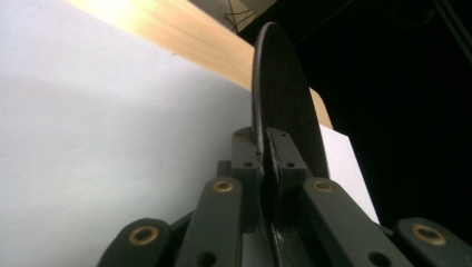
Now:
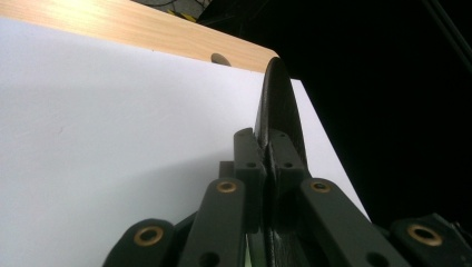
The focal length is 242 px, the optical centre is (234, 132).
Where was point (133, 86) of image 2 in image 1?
[114, 113]
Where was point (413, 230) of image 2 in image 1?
on the gripper
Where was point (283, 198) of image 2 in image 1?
on the gripper
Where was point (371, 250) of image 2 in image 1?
on the gripper
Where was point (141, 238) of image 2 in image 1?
on the gripper
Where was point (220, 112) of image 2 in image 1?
hidden
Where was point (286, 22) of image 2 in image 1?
[315, 67]
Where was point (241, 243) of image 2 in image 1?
on the gripper
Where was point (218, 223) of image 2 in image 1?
on the gripper
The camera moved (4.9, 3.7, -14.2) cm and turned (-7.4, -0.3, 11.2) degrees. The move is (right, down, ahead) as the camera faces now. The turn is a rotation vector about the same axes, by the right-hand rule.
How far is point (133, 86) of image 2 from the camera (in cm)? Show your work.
Same point in image 1: (114, 113)
Lens distortion: small
Without the rotation = (114, 113) rotated by (7.4, 0.3, -11.2) degrees = (110, 105)
Disparity in x = 110 - 133 = -23 px
Pixels from centre = 110 - 234 = -124 px
Depth = (focal length × move right - pixels from centre × move ahead) / disparity = (242 × 4.9 - (-124) × (-14.2)) / (-23) = (1185.8 - 1760.8) / (-23) = -575 / (-23) = 25.0 cm
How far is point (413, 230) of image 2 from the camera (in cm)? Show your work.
Same point in image 1: it moves with the camera, so can't triangulate
Depth by eye ≈ 5.9 cm
